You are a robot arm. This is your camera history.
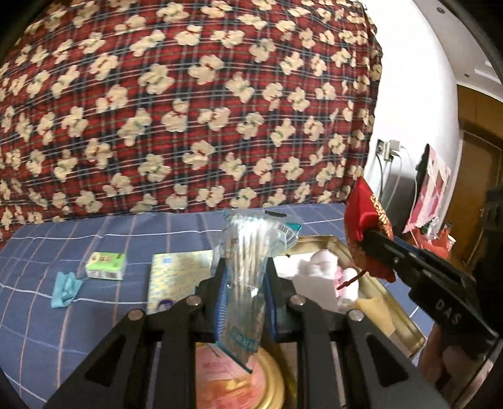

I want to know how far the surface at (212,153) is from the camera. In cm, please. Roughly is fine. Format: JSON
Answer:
{"result_cm": 44}
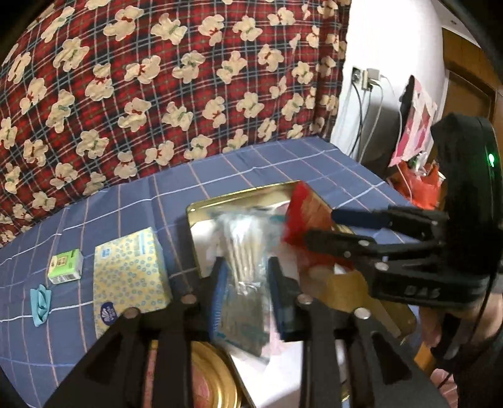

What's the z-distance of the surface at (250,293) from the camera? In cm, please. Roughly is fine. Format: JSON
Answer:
{"result_cm": 10}
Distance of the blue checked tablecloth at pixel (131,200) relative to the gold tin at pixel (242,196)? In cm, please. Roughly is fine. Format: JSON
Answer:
{"result_cm": 23}
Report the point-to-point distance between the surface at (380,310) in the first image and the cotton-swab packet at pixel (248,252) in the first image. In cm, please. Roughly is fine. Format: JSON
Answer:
{"result_cm": 21}
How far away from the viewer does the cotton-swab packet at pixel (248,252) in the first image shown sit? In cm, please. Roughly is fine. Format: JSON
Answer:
{"result_cm": 12}
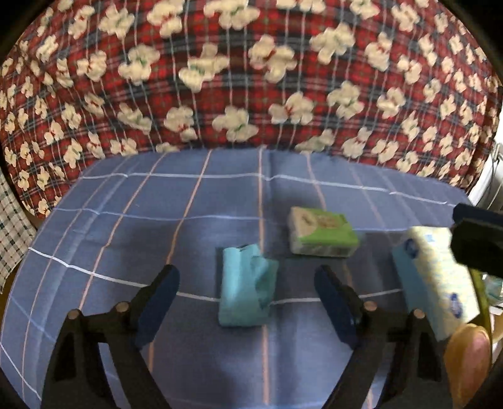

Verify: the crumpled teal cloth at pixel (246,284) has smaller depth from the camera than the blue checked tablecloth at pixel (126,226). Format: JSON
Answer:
{"result": true}
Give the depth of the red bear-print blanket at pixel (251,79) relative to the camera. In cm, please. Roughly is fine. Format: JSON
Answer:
{"result_cm": 24}
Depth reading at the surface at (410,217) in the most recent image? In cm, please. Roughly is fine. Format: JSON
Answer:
{"result_cm": 24}
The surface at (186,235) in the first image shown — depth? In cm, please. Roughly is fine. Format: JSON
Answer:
{"result_cm": 40}
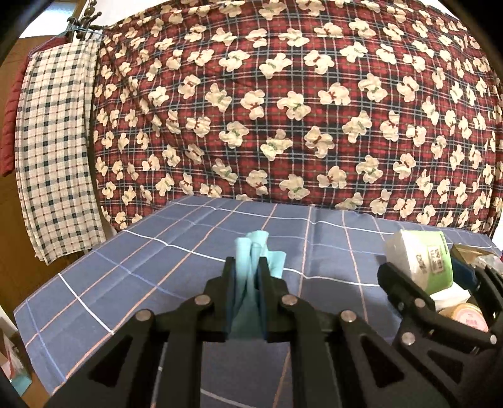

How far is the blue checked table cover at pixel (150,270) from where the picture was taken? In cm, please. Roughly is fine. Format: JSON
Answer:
{"result_cm": 25}
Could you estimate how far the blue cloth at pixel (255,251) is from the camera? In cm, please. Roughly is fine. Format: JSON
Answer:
{"result_cm": 11}
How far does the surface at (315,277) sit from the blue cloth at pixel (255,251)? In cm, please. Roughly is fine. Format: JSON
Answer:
{"result_cm": 17}
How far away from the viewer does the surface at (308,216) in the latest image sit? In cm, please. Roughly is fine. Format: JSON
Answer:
{"result_cm": 43}
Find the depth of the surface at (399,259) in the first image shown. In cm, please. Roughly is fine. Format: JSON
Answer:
{"result_cm": 10}
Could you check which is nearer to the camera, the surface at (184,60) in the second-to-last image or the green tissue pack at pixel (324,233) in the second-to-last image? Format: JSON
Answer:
{"result": "green tissue pack at pixel (324,233) in the second-to-last image"}
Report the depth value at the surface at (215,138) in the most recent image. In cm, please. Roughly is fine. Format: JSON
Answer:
{"result_cm": 46}
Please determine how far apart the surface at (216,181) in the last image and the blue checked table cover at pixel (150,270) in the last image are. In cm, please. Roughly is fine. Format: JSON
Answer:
{"result_cm": 35}
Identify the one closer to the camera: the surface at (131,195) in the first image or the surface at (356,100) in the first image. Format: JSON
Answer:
{"result": "surface at (131,195) in the first image"}
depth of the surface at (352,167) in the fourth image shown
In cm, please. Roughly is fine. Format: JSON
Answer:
{"result_cm": 40}
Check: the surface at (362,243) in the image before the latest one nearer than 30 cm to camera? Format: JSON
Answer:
{"result": true}
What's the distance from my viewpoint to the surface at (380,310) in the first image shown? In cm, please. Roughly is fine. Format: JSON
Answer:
{"result_cm": 18}
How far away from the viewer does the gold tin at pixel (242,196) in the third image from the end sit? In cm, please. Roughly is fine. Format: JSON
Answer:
{"result_cm": 29}
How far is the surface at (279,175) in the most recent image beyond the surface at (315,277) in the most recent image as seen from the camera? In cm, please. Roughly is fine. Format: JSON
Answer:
{"result_cm": 22}
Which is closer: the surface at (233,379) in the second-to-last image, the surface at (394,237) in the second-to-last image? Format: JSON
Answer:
{"result": "surface at (233,379) in the second-to-last image"}
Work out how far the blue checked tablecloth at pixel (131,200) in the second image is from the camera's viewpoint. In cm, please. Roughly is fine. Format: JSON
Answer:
{"result_cm": 34}
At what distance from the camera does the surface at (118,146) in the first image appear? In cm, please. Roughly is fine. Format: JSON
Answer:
{"result_cm": 33}
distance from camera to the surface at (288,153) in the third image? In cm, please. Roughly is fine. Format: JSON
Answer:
{"result_cm": 33}
